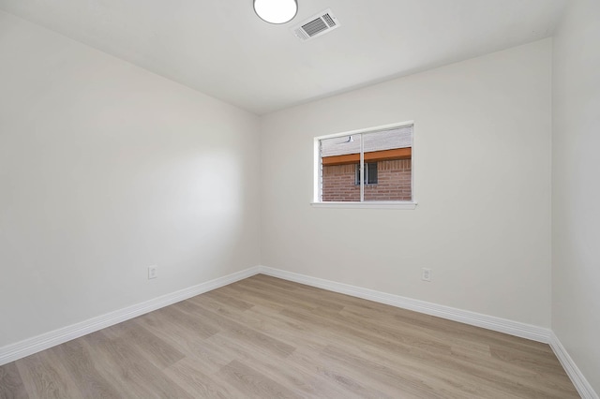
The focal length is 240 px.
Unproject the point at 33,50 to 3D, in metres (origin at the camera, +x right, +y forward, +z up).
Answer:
(-2.06, 1.83, 1.15)

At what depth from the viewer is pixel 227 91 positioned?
2982 millimetres

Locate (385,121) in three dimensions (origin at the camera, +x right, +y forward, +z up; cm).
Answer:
(98, 271, 89)

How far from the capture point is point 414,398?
4.57ft

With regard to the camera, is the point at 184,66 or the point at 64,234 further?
the point at 184,66

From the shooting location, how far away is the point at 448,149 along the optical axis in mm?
2359

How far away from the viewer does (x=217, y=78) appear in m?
2.66

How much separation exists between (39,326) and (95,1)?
2441mm

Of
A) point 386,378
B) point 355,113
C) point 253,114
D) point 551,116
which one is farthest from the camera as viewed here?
point 253,114

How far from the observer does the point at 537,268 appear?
1.99m

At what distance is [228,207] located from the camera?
133 inches

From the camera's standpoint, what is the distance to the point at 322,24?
1831 millimetres

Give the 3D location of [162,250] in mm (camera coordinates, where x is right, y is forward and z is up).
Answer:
(-1523, 2635, -566)

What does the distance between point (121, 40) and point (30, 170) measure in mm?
1277

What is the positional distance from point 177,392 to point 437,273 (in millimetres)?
2381

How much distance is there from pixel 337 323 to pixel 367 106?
241cm

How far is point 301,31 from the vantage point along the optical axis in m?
1.90

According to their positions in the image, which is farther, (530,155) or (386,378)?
(530,155)

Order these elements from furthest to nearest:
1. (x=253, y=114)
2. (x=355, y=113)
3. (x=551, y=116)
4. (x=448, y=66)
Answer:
(x=253, y=114), (x=355, y=113), (x=448, y=66), (x=551, y=116)

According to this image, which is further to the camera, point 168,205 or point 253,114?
point 253,114

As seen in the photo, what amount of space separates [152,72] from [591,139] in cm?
358

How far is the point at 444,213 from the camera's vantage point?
2377 mm

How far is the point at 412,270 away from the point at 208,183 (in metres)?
2.66
